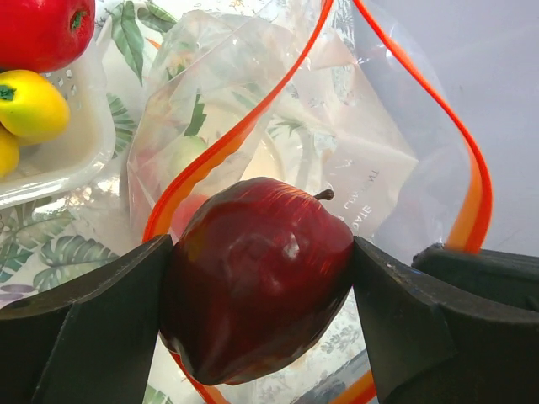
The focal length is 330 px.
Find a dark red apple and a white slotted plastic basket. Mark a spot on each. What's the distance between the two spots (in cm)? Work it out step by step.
Dark red apple: pixel (257, 284), depth ≈ 10.8 cm
White slotted plastic basket: pixel (87, 143), depth ≈ 22.1 cm
Gap across the image ≈ 13.5 cm
Depth gap = 22.1 − 10.8 = 11.3 cm
Distance = √(gap across the image² + depth gap²) = √(13.5² + 11.3²) = 17.6 cm
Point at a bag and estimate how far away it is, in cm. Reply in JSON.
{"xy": [298, 93], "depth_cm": 48.7}
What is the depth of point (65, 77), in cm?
21.7
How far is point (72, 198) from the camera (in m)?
0.295
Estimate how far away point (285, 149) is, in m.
0.467
